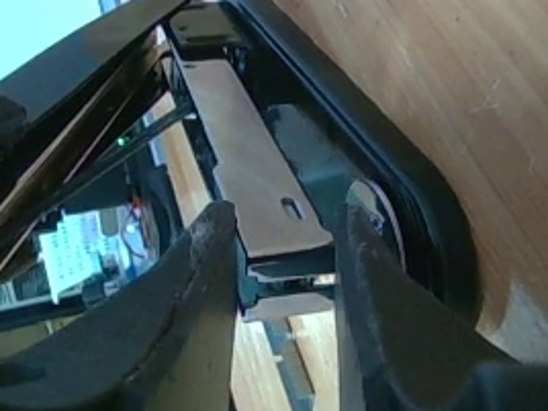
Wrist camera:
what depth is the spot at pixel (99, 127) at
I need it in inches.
I'd estimate 7.6 inches.
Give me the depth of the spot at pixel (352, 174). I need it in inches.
About 6.3 inches.
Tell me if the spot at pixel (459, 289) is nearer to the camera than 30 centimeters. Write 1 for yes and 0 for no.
1
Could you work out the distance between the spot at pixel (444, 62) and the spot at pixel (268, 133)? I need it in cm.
I get 5.7 centimeters.
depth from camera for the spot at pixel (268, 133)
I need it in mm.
Roughly 182 millimeters from the viewpoint.
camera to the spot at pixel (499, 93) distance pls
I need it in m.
0.119 meters.
